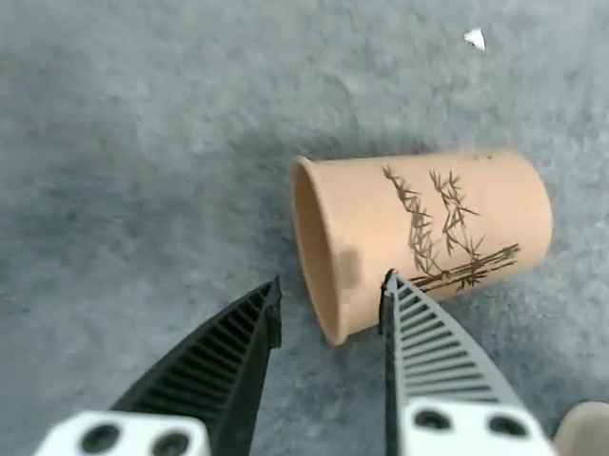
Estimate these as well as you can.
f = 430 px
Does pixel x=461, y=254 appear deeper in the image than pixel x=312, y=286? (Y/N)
N

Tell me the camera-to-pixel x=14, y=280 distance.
Approximately 7.8 inches

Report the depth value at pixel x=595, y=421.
Approximately 7.4 inches

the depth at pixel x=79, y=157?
Approximately 8.3 inches

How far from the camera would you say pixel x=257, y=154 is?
Approximately 8.5 inches

